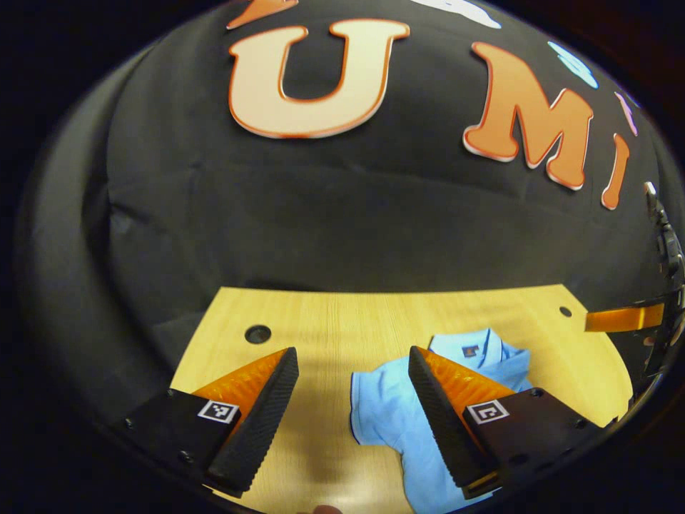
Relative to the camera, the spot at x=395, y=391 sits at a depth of 305 millimeters.
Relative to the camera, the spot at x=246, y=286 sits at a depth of 516 millimeters.
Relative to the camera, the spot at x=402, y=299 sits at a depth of 507 millimeters.
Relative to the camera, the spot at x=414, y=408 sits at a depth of 270 millimeters.
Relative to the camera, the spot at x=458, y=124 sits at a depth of 272 millimeters.
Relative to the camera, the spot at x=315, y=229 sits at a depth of 415 millimeters.
